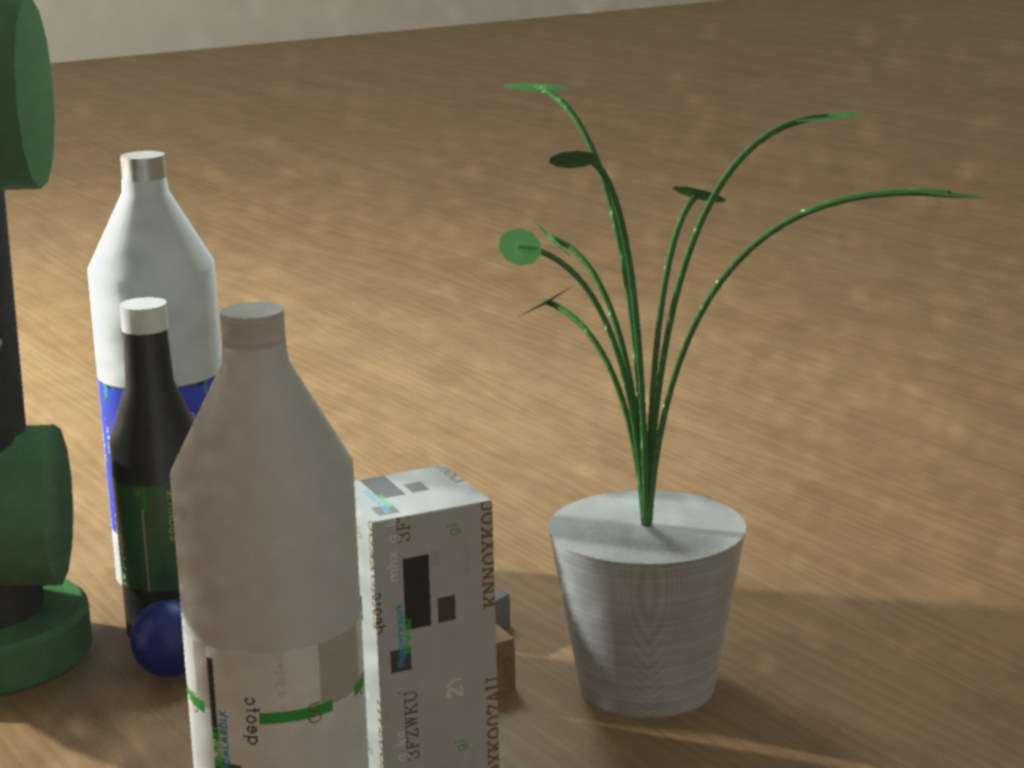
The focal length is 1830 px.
Depth comparison of the bottle seen at column 146, row 458 and the spot at column 485, row 115: the farther is the spot at column 485, row 115.
From the spot at column 538, row 373 to the bottle seen at column 146, row 458 it is two feet.
Of the spot at column 118, row 562 and the spot at column 538, row 373, nearest the camera position is the spot at column 118, row 562.
